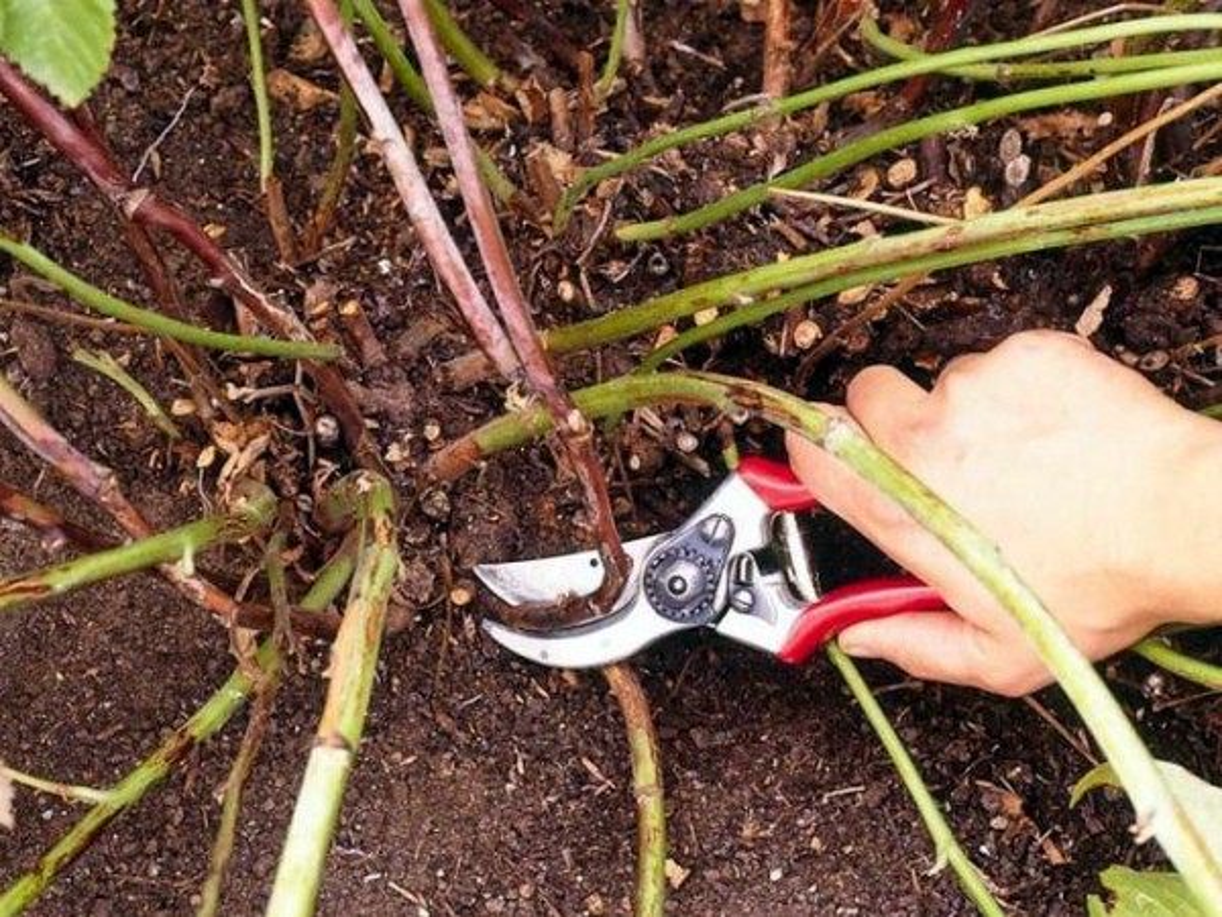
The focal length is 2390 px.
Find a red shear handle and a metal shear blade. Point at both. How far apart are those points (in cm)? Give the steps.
Red shear handle: pixel (856, 612), depth: about 85.8 cm
Metal shear blade: pixel (575, 583), depth: about 89.5 cm
Gap in the image plane: about 10.2 cm
Depth gap = 89.5 - 85.8 = 3.7 cm
Distance = sqrt(gap in the image plane^2 + depth gap^2) = sqrt(10.2^2 + 3.7^2) = 10.9 cm
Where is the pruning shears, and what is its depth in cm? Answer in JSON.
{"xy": [703, 581], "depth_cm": 86.7}
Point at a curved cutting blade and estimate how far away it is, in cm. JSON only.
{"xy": [589, 638], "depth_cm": 87.9}
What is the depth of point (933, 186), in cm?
95.1
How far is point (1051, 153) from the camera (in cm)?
96.4
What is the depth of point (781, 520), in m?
0.884
